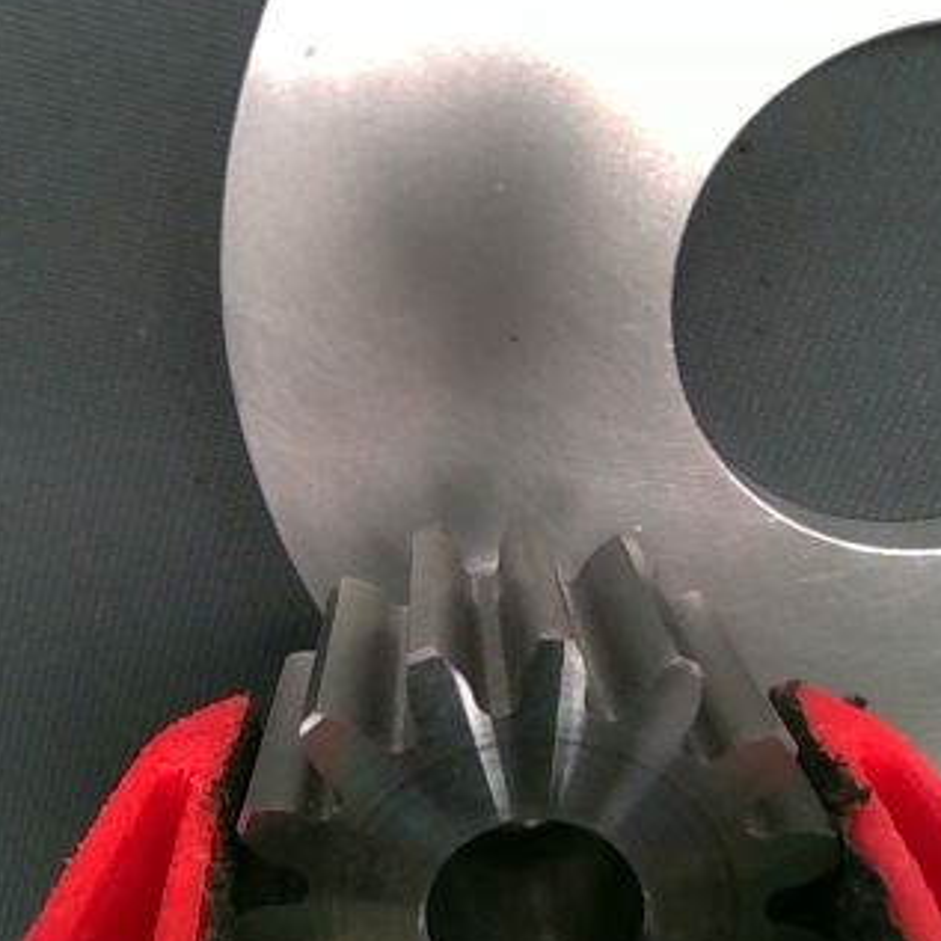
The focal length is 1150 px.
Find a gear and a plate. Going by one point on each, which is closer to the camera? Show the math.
Gear: at (526, 897), depth ≈ 8.1 cm
Plate: at (464, 259), depth ≈ 10.3 cm
Depths: 8.1 < 10.3
Closer to the camera: gear
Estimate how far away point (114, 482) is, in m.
0.117
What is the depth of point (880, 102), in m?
0.103
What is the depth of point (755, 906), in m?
0.078
